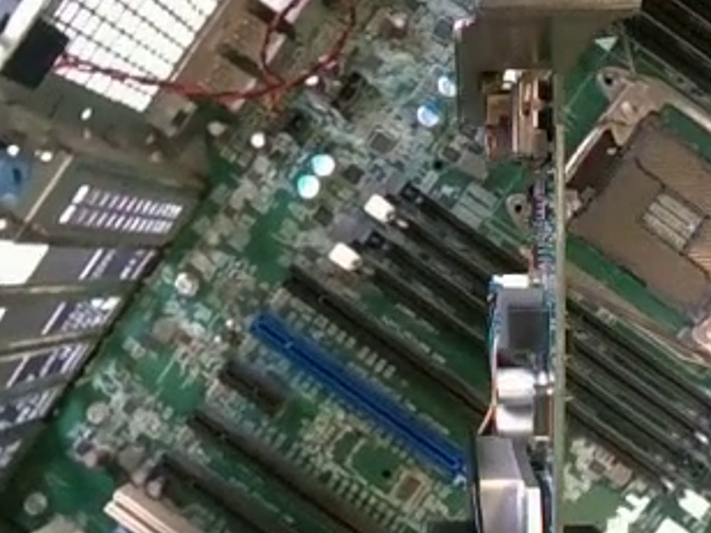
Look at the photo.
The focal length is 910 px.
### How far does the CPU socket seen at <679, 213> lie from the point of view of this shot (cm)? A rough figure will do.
31 cm

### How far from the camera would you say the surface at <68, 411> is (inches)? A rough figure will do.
14 in

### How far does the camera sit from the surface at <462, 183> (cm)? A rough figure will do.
33 cm

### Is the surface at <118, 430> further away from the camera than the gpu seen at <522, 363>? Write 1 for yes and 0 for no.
1

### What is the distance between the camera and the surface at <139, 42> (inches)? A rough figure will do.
11 in

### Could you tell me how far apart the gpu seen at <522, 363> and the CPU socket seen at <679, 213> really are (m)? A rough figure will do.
0.19 m

